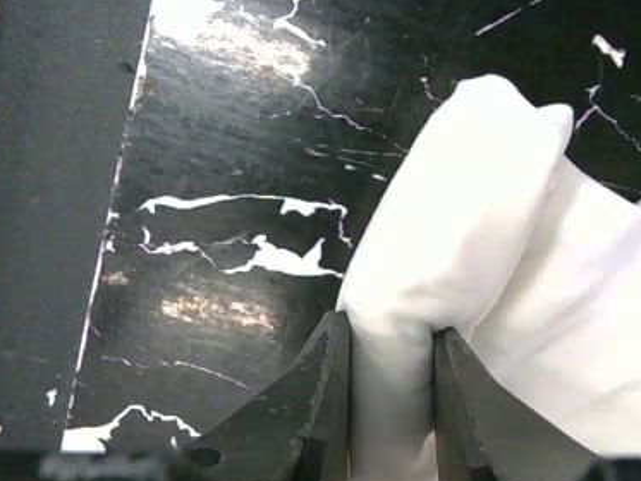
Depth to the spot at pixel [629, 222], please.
14.0 cm
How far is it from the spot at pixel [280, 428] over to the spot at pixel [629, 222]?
9.4 cm
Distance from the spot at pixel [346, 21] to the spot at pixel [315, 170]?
3.1 cm
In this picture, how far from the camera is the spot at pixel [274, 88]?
14.0 cm
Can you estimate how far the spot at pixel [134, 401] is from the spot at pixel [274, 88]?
8.1 cm
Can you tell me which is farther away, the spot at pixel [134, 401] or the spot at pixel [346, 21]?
the spot at pixel [134, 401]
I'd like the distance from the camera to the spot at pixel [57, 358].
18.1 cm
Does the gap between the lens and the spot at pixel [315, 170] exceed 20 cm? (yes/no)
no
